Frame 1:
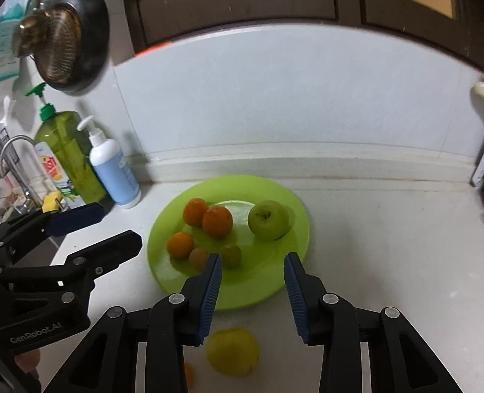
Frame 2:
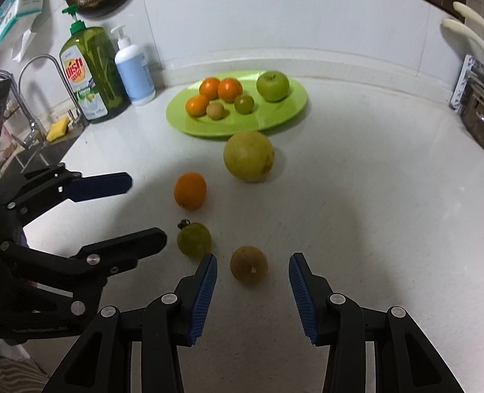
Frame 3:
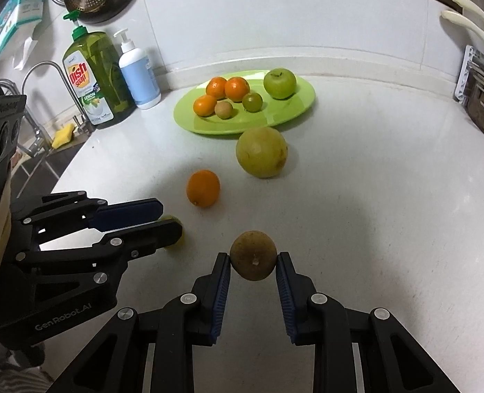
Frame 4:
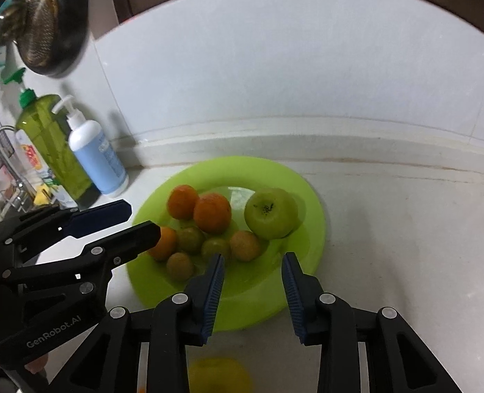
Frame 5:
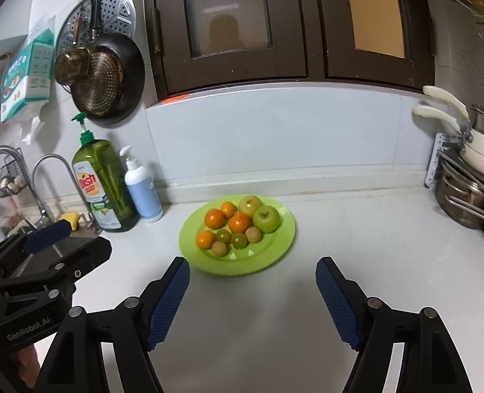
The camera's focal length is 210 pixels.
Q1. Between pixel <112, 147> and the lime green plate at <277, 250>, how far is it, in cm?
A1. It's about 40.6 centimeters.

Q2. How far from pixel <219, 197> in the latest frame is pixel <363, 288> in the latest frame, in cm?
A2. Straight line: 37.4 centimeters.

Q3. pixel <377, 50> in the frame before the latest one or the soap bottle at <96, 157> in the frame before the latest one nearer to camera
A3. Pixel <377, 50> in the frame before the latest one is nearer the lens.

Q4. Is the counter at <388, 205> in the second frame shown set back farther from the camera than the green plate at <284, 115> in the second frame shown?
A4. No.

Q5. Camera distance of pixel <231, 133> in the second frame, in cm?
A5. 24.5 centimeters from the camera.

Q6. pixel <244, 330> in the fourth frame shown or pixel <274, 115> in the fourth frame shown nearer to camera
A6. Pixel <244, 330> in the fourth frame shown, I think.

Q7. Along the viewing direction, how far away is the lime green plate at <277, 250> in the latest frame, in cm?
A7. Depth: 34.0 centimeters.

